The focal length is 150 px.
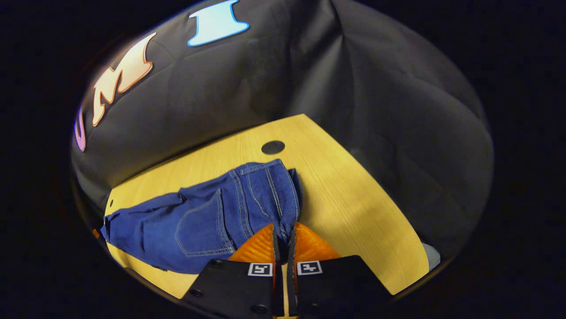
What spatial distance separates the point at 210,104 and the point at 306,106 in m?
0.292

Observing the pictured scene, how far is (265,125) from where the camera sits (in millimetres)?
409

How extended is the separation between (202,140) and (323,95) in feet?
1.381

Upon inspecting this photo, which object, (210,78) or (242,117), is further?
(242,117)

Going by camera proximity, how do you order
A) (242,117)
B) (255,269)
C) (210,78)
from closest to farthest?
(255,269)
(210,78)
(242,117)

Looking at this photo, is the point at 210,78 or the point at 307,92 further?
the point at 307,92

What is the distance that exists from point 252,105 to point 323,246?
39.4 centimetres

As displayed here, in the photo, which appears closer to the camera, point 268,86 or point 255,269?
point 255,269

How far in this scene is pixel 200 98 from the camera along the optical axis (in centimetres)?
28.9

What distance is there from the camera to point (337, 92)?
1.380 feet

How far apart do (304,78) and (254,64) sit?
0.530 ft

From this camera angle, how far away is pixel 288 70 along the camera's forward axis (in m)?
0.326

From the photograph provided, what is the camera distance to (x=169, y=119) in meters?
0.283

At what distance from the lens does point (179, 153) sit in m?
0.378

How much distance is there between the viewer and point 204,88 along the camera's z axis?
0.279m

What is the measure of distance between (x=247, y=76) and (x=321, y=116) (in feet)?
0.935

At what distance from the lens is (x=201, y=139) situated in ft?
1.214

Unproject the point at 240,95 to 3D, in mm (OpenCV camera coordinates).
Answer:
(-116, -207, 330)

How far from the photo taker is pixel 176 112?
0.281 meters

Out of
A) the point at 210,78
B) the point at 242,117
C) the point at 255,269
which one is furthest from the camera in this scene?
the point at 242,117

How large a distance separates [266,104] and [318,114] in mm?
184

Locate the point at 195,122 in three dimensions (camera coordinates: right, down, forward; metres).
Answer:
(-0.244, -0.127, 0.326)

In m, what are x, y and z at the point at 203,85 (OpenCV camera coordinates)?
(-0.207, -0.226, 0.273)
